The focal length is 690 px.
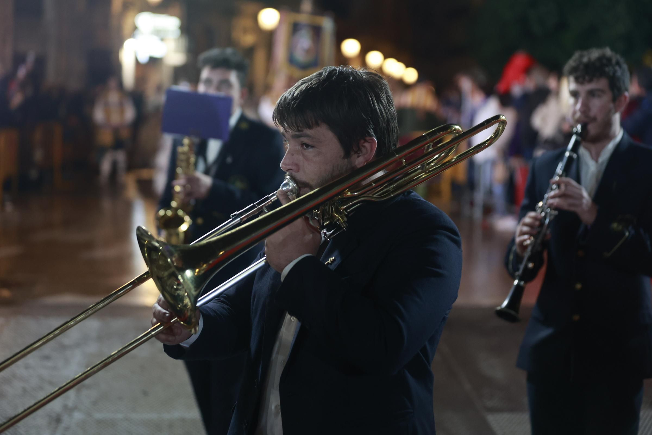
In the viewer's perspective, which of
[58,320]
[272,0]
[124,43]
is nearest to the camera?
[58,320]

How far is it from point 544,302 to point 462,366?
205 centimetres

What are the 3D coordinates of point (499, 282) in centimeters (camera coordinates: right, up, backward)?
(154, -57, -612)

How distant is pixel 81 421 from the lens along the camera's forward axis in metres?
3.69

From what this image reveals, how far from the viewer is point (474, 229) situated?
8797mm

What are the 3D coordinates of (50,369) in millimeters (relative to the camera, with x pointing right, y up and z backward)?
(-1693, -932, -4223)

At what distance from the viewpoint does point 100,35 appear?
18.9 meters

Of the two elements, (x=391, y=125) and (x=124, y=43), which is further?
(x=124, y=43)

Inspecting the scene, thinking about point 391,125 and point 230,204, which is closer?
point 391,125

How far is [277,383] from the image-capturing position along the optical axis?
1.73m

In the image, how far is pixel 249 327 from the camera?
2.02 metres

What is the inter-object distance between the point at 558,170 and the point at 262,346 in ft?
4.38

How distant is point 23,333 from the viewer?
4.66 metres

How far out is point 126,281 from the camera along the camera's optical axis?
5875mm

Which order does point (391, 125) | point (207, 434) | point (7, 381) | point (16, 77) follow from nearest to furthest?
1. point (391, 125)
2. point (207, 434)
3. point (7, 381)
4. point (16, 77)

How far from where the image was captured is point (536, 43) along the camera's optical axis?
15461mm

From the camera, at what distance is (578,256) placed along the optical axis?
2447mm

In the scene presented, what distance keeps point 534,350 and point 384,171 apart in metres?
0.91

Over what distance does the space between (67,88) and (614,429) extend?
16.4 m

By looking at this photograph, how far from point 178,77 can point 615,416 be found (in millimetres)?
19191

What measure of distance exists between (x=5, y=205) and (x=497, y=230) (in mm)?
6863

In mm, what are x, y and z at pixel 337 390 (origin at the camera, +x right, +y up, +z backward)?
(28, -409, -1631)

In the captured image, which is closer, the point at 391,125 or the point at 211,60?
the point at 391,125
